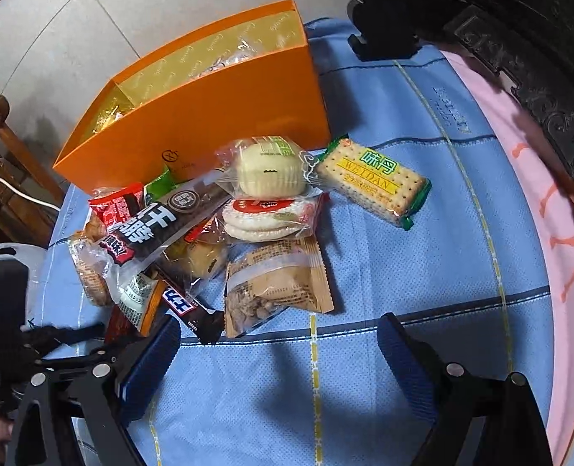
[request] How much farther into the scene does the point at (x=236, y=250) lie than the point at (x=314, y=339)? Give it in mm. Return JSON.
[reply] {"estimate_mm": 44}
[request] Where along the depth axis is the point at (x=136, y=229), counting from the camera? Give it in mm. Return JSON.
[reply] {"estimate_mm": 162}
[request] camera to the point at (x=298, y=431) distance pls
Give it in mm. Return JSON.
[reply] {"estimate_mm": 147}
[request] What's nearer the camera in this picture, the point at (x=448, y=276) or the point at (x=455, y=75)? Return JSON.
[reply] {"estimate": "point at (x=448, y=276)"}
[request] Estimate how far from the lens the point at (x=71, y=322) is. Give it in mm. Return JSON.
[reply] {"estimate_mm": 253}
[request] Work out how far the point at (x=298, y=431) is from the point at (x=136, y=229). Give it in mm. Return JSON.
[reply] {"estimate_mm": 188}
